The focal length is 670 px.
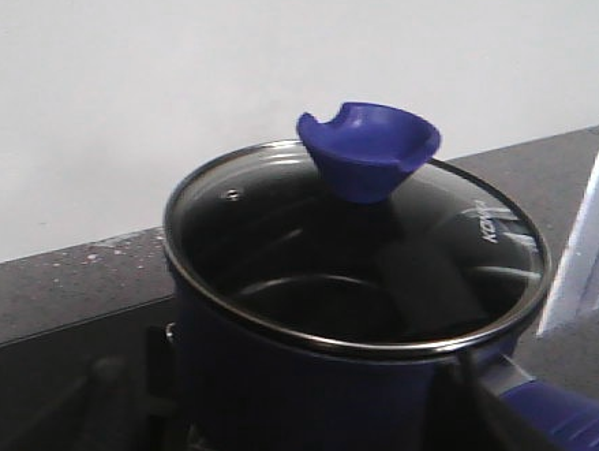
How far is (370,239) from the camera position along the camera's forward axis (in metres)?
0.289

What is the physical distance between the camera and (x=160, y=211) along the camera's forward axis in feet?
1.852

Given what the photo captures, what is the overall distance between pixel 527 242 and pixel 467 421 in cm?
20.9

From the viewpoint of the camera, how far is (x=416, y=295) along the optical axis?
264 millimetres

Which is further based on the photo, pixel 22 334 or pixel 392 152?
pixel 22 334

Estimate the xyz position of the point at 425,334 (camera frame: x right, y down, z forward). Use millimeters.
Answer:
(45, 39, 241)

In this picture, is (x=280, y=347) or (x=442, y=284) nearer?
(x=280, y=347)

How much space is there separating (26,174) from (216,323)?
11.76 inches

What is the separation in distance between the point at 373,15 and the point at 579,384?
0.334 m

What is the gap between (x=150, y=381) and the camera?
386mm

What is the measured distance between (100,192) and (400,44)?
0.296 metres

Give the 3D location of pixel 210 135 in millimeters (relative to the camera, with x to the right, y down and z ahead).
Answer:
(-74, -74, 555)

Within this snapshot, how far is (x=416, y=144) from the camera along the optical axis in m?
0.276

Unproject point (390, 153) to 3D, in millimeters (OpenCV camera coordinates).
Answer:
(38, -30, 279)

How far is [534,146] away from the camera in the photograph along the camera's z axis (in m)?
0.751

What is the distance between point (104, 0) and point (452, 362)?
35.4cm

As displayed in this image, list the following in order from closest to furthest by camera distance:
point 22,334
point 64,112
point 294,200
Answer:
1. point 294,200
2. point 22,334
3. point 64,112

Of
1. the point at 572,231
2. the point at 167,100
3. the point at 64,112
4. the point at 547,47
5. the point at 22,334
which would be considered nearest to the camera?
the point at 22,334

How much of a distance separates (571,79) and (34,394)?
0.645 metres

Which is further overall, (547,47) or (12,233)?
(547,47)

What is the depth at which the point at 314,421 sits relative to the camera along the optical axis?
248 millimetres

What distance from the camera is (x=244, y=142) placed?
0.575 metres

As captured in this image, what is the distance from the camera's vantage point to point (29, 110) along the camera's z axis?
466 mm
